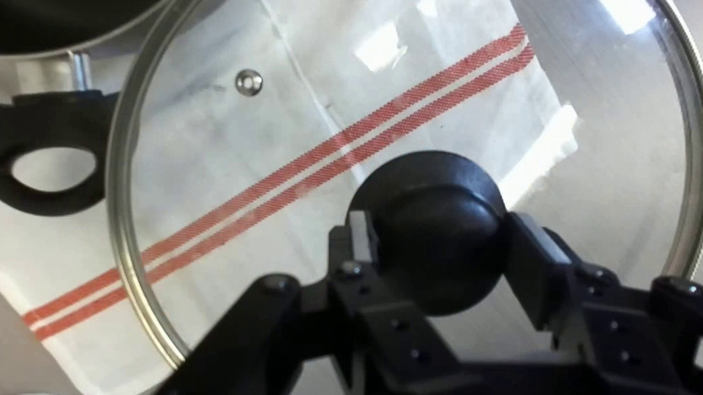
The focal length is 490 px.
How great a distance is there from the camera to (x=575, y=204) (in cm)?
34.0

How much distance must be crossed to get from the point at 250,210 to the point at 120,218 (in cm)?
13.7

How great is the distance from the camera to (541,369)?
0.096 meters

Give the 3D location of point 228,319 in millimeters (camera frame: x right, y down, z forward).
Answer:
(-26, 26, 105)

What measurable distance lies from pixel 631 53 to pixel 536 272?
24.1cm

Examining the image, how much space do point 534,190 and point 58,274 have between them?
339 millimetres

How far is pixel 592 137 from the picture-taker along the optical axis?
328mm

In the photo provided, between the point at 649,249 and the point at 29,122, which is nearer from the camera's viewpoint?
the point at 29,122

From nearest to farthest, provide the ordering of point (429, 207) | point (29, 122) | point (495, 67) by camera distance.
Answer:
1. point (429, 207)
2. point (29, 122)
3. point (495, 67)

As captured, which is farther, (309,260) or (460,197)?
(309,260)

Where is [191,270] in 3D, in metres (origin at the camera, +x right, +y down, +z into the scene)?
(-0.115, 0.052, 0.353)

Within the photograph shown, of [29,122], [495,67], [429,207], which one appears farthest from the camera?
[495,67]

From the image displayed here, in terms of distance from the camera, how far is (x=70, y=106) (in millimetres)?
227

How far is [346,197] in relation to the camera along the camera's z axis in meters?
0.340

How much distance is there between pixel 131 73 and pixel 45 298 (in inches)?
9.43

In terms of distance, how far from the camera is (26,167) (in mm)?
327

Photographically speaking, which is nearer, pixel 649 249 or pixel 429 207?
pixel 429 207

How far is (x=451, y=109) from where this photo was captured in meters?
0.324

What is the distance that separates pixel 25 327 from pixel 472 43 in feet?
1.228

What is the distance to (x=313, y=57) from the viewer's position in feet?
1.041

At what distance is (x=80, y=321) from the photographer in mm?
358

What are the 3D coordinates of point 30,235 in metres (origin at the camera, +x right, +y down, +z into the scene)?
(-0.226, 0.027, 0.344)

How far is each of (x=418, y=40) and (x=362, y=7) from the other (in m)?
0.041
